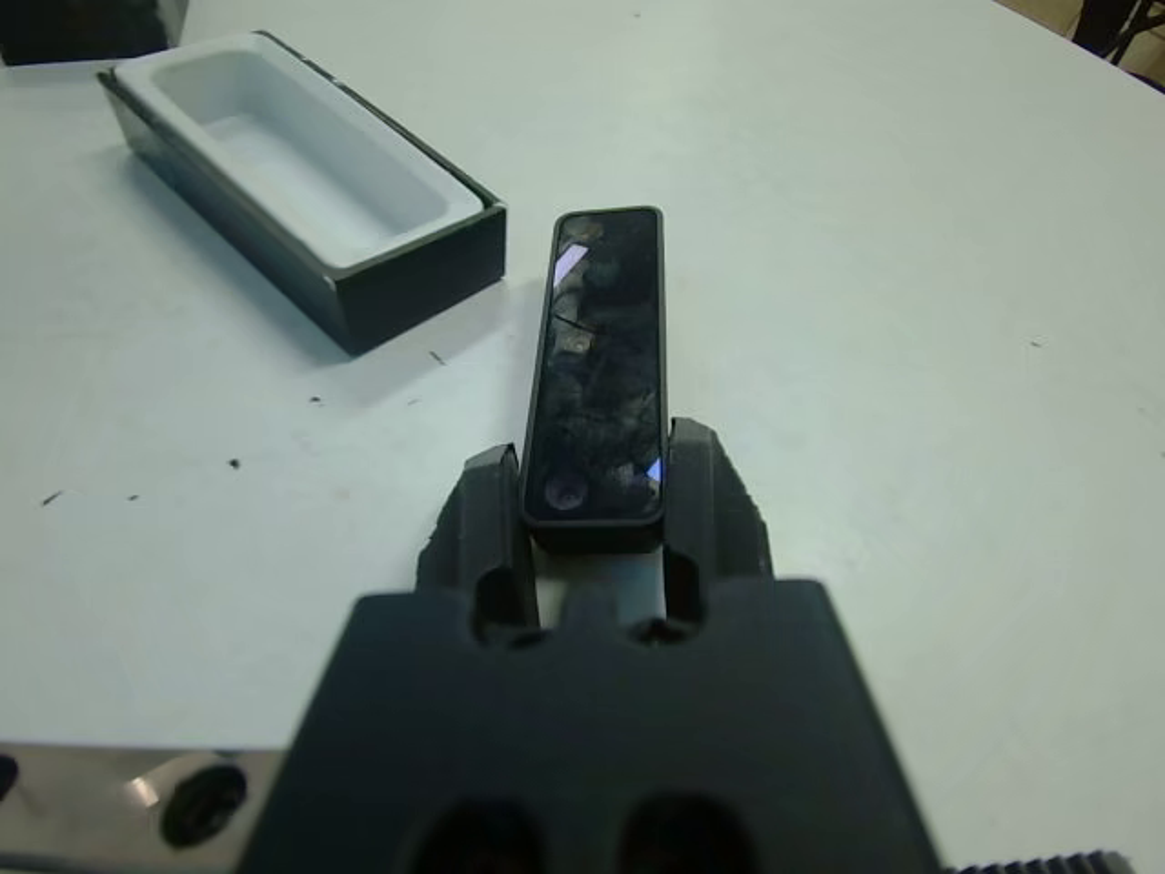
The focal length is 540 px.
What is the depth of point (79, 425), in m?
0.103
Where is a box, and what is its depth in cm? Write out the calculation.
Pixel: (301, 173)
Edges: (235, 246), (369, 102)
Size in pixels = √((369 − 235)² + (246 − 102)²) = 197 px
Actual size ≈ 5.1 cm
Depth = focal length × actual size ÷ size in pixels = 540 × 5.1 ÷ 197 = 14.0 cm
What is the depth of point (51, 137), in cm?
14.5
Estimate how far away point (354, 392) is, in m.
0.118
